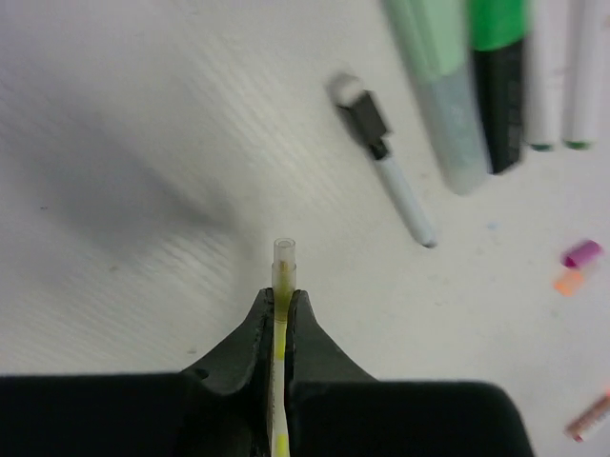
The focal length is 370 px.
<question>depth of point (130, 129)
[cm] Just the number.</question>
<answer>13.5</answer>
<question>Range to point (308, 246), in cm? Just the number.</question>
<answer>19.1</answer>
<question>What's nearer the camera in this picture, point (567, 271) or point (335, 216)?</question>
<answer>point (335, 216)</answer>
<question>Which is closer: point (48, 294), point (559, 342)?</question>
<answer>point (48, 294)</answer>
